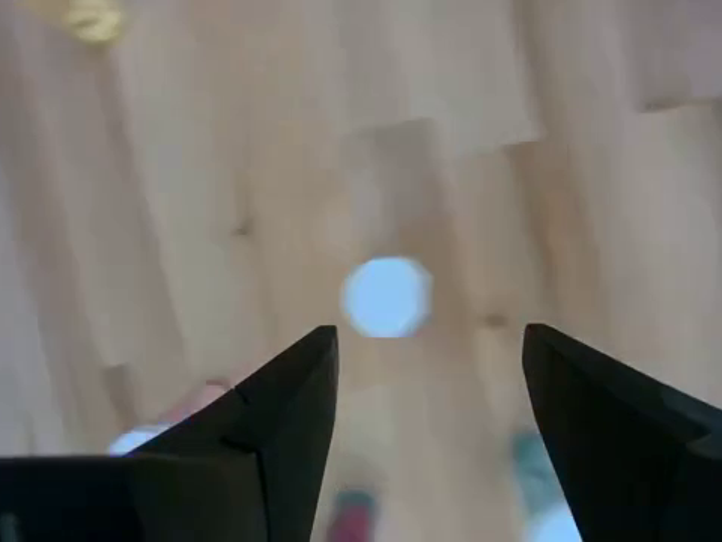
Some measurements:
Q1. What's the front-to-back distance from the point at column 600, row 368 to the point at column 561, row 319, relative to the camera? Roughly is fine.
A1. 12 cm.

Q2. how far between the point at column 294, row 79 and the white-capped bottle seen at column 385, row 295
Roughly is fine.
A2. 11 cm.

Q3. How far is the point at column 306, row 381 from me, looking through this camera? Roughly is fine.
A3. 8 cm.

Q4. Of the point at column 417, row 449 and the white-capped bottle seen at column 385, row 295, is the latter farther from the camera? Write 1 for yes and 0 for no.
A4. 0

